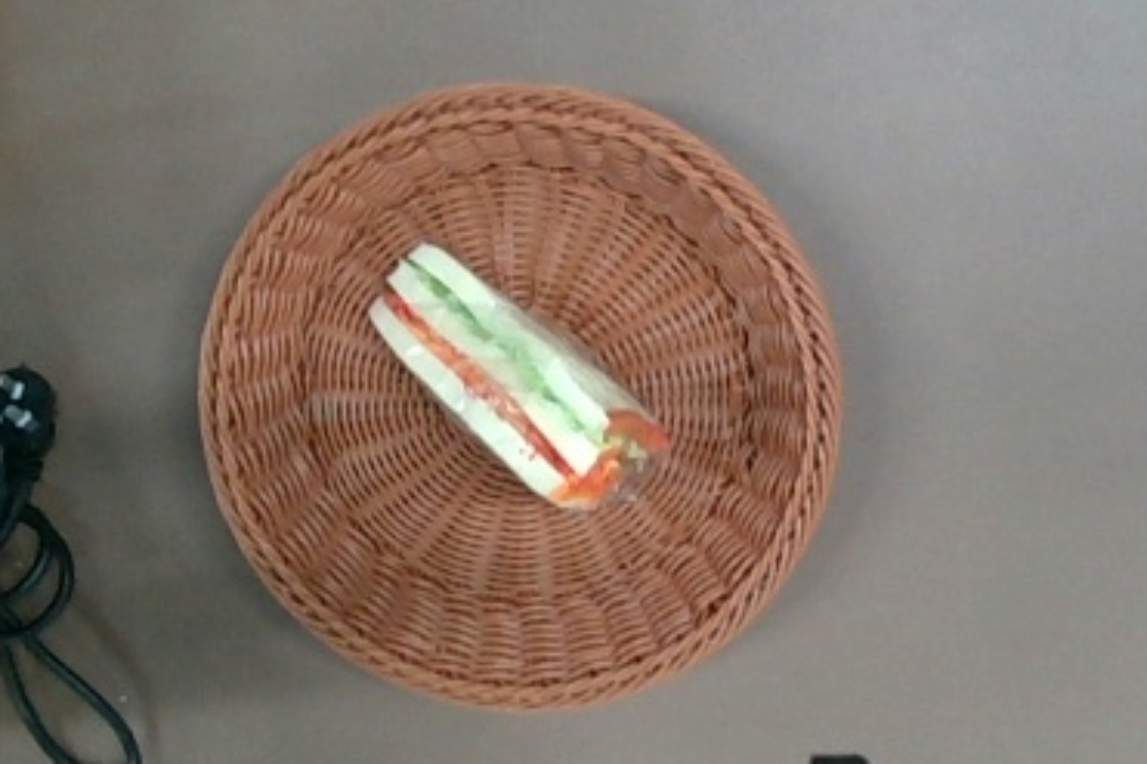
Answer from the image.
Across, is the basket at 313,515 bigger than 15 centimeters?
Yes
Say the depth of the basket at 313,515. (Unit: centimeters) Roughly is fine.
Roughly 59 centimeters
